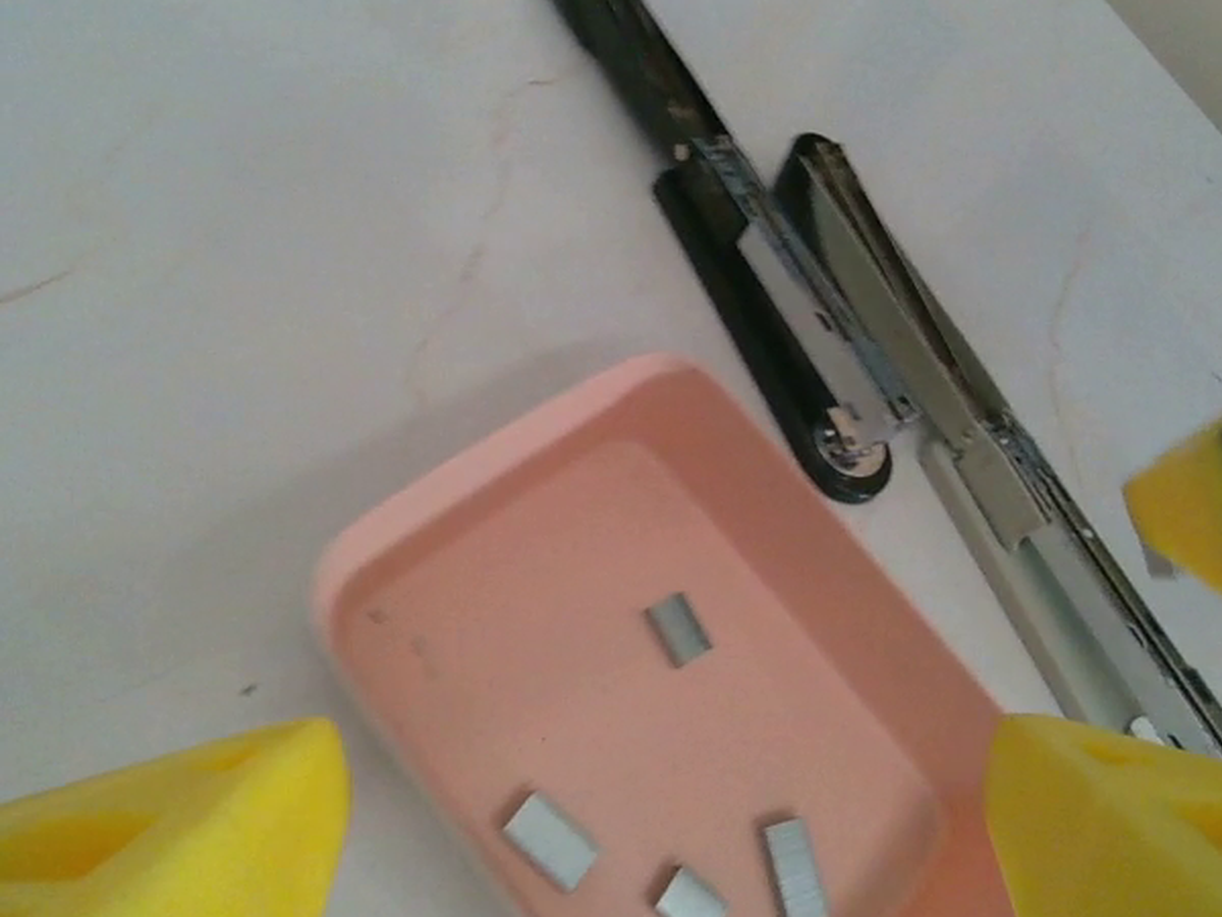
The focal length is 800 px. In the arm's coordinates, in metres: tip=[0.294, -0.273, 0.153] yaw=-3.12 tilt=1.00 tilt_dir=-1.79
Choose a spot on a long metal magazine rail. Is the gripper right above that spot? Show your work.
Long metal magazine rail: at (998, 492)
Where the gripper would land: (486, 835)
Gap right in the image ≈ 0.171 m
Gap up in the image ≈ 0.114 m
Image right, in the arm's axes = (cos(yaw), sin(yaw)) = (cos(-3.12), sin(-3.12)) = (-1.000, -0.022)
Image up, in the arm's axes = (-sin(yaw), cos(yaw)) = (0.022, -1.000)
Move = gap right × image right + gap up × image up = 0.171 × (-1.000, -0.022) + 0.114 × (0.022, -1.000) = (-0.168, -0.118) m
Goal = tip + move = (0.294, -0.273) + (-0.168, -0.118) = (0.126, -0.391) m
Length of the move = √((-0.168)² + (-0.118)²) = 0.205 m
Lined up (within 0.02 m)? 0.205 ≥ 0.02, so no
